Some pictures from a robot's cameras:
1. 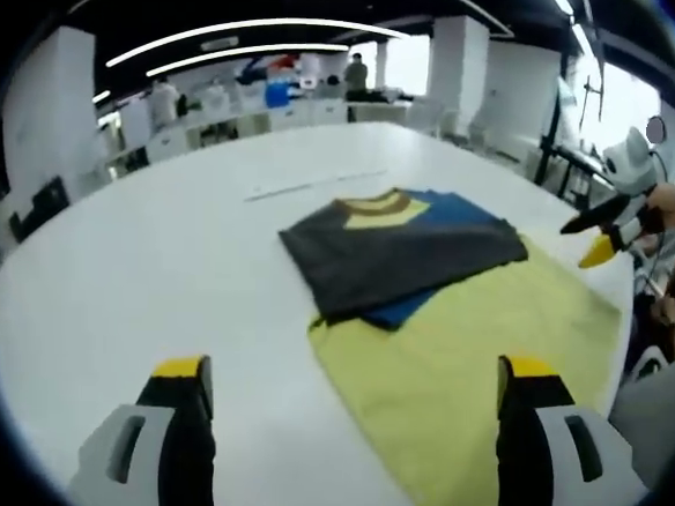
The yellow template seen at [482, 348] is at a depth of 18.2 cm.
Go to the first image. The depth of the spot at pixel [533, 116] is 253.9 cm.
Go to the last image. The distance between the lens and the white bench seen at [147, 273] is 26.3 cm.
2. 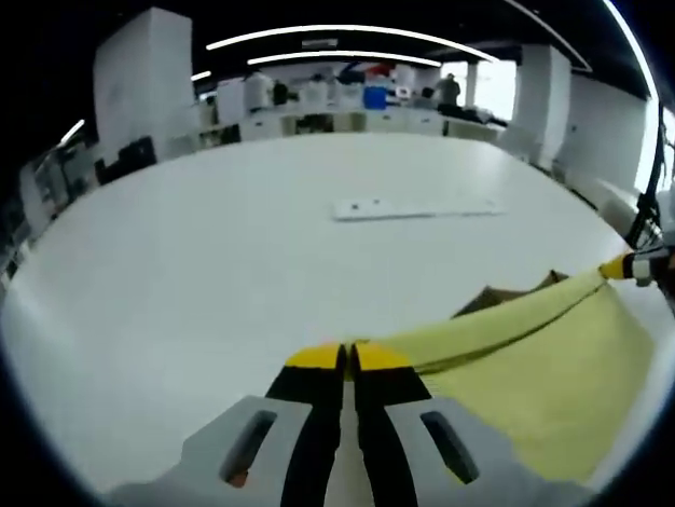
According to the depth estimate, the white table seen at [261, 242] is 25.1 cm from the camera.
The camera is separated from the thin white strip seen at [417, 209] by 29.8 cm.
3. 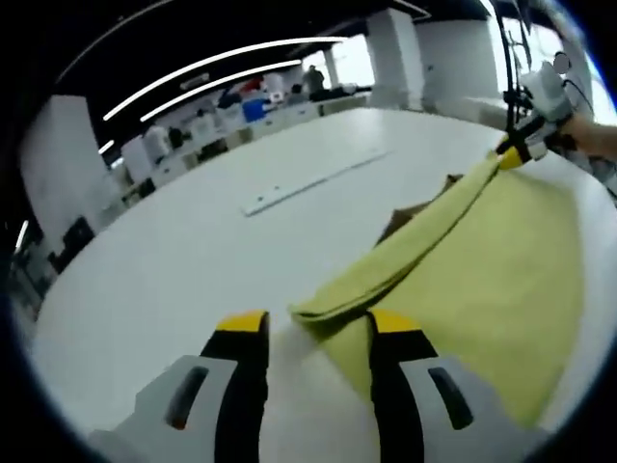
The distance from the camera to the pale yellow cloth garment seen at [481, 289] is 10.6 cm.
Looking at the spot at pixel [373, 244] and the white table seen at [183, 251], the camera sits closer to the spot at pixel [373, 244].
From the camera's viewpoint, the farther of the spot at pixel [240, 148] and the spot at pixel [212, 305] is the spot at pixel [240, 148].
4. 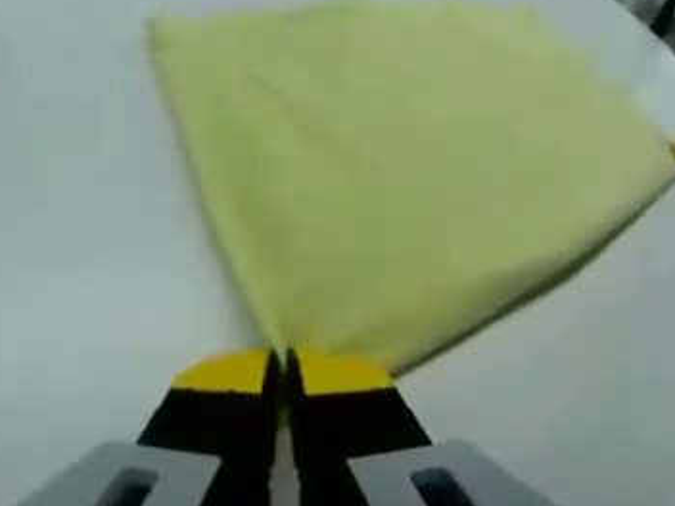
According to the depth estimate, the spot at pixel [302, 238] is 14.5 cm from the camera.
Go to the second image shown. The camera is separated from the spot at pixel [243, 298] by 18.7 cm.
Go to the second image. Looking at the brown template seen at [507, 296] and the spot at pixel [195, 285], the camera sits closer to the brown template seen at [507, 296].
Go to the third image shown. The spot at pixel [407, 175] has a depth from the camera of 26.6 cm.
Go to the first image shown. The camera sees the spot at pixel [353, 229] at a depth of 32.4 cm.
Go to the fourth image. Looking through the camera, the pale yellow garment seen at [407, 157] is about 17.6 cm away.
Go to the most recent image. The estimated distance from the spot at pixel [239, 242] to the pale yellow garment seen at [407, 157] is 8.4 cm.
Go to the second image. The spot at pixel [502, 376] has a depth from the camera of 11.0 cm.
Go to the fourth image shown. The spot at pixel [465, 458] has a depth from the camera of 6.9 cm.
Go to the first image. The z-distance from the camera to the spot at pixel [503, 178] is 54.0 cm.
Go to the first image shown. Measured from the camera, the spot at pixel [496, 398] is 14.2 cm away.
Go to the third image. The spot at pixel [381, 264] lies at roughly 13.7 cm from the camera.
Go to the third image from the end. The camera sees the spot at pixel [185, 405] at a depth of 10.7 cm.
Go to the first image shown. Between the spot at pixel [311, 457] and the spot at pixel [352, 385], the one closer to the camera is the spot at pixel [311, 457].
